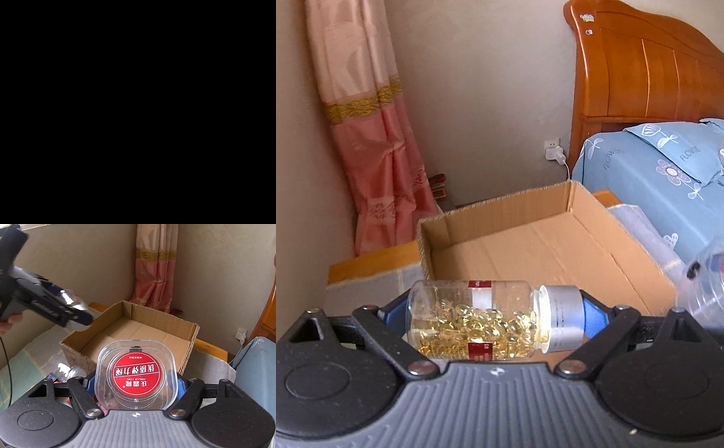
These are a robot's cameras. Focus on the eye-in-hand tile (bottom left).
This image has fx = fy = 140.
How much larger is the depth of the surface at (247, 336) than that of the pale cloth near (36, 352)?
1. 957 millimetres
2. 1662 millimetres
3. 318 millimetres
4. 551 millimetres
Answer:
4
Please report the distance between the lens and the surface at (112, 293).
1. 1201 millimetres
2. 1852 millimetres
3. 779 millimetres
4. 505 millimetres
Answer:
3
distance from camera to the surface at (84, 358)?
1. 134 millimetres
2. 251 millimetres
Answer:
2
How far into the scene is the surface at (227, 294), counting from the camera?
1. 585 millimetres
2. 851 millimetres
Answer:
2
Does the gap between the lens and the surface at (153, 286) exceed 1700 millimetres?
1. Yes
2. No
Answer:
2
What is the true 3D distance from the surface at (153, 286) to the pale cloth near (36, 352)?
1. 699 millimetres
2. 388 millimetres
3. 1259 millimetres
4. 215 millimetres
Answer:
1
